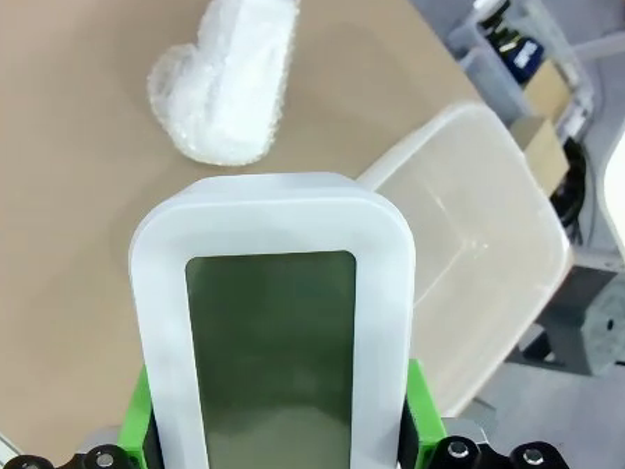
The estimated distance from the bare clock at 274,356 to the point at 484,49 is 1535 millimetres.
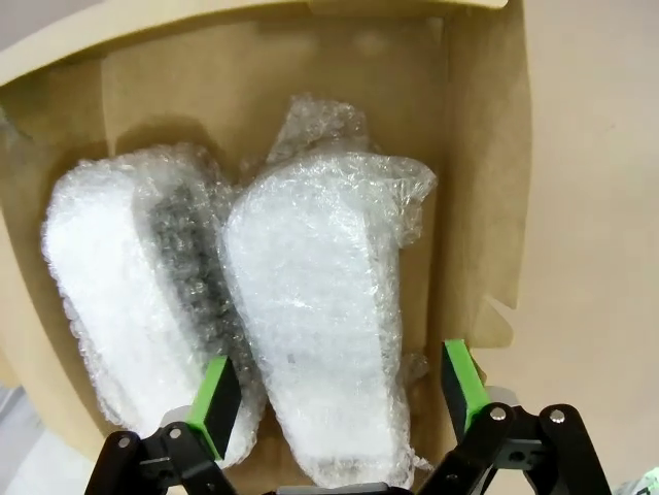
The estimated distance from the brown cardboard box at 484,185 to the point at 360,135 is 69 millimetres.
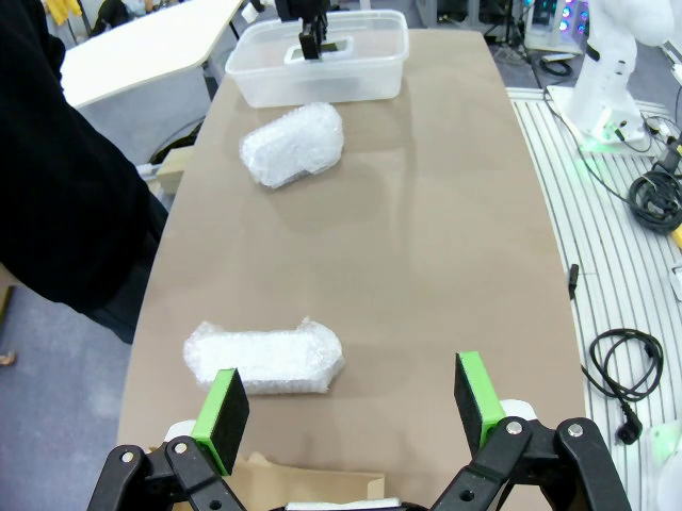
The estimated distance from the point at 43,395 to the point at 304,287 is 1858 millimetres.
